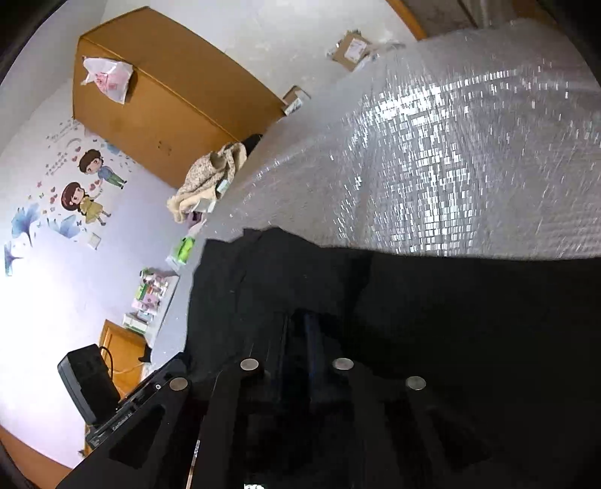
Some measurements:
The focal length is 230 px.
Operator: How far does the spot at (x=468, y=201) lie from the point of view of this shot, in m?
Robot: about 0.107 meters
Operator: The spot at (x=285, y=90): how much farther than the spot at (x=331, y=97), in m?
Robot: about 0.823 meters
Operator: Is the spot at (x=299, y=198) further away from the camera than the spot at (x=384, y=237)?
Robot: yep
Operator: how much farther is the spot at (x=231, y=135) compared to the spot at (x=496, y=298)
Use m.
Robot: about 0.926 meters
